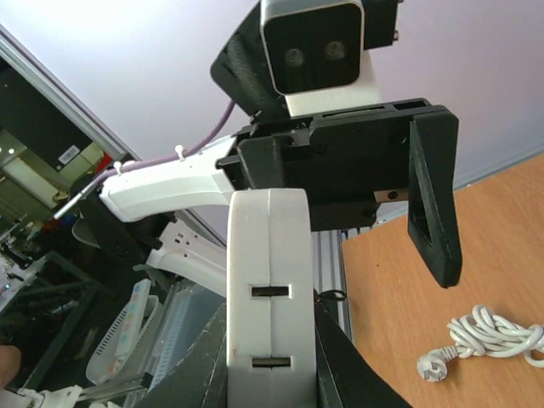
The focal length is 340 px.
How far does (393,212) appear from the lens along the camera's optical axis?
72.2 centimetres

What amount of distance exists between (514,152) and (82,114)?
86.4cm

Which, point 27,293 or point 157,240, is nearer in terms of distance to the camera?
point 157,240

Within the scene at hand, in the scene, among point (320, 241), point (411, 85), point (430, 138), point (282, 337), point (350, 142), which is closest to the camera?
point (282, 337)

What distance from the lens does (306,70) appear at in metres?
0.163

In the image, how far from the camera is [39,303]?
131.42 inches

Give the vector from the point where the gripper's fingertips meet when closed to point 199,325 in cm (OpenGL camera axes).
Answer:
(-17.7, -27.9, -74.3)

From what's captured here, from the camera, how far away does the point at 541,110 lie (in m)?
0.595

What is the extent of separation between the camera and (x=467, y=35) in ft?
1.767

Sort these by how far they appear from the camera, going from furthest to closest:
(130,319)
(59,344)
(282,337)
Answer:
(59,344) > (130,319) > (282,337)

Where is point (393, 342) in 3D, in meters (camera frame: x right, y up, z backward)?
(0.189, -0.214, -0.504)

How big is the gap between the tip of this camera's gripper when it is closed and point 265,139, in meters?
0.103

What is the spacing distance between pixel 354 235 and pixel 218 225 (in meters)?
0.339

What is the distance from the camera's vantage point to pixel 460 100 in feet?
1.975

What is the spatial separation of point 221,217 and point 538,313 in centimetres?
62.8

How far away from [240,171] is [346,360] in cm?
25.1

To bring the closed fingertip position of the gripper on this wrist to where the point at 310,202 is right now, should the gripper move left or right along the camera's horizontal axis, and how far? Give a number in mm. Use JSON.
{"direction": "right", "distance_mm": 24}

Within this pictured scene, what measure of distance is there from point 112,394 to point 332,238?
67.5cm

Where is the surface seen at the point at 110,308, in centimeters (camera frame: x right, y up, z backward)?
(-157.8, -106.0, -330.1)

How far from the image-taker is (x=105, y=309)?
3338 millimetres

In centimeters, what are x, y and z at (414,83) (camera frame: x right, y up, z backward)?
(25.9, 21.1, -59.3)

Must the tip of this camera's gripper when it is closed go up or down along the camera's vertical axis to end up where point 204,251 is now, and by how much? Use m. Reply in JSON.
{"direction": "down", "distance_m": 0.036}

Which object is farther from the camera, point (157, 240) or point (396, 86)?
point (396, 86)

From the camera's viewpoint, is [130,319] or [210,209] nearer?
[210,209]

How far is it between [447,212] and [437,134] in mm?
40

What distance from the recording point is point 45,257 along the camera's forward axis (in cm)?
319.4

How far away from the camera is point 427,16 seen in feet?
1.734
